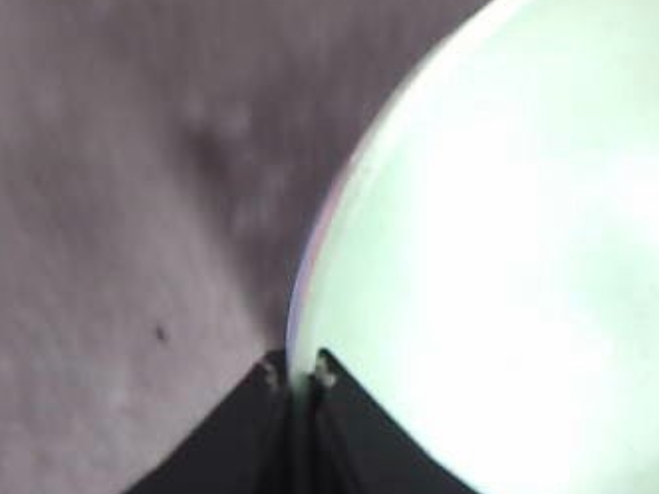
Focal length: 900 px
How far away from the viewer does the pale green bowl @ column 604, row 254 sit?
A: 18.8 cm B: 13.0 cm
A
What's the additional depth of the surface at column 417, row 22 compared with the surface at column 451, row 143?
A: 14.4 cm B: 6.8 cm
A
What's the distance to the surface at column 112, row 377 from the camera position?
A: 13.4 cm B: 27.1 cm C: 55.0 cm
B
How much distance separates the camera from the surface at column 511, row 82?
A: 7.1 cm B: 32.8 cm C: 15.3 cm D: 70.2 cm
C
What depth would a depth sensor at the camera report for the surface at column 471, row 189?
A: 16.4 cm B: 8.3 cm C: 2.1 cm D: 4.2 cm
A
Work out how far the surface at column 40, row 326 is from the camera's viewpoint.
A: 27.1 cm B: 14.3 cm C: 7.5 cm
A
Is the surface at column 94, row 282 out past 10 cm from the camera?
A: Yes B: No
A
